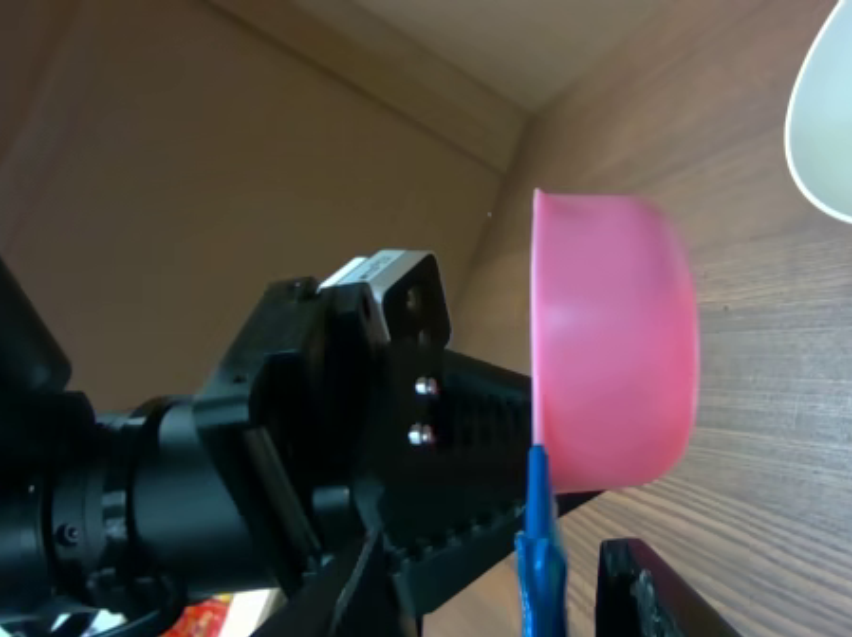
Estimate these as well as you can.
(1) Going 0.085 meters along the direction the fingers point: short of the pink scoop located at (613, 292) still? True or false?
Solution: false
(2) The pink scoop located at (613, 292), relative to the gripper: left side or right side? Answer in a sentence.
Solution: To reach the pink scoop located at (613, 292), the hand has to go right.
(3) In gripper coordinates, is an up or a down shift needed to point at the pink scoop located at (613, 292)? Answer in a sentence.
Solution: To aim directly at the pink scoop located at (613, 292), the end effector must shift, in its own frame, up.
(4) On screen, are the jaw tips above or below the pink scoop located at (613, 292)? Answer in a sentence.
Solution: The jaw tips appear below the pink scoop located at (613, 292) in the photo.
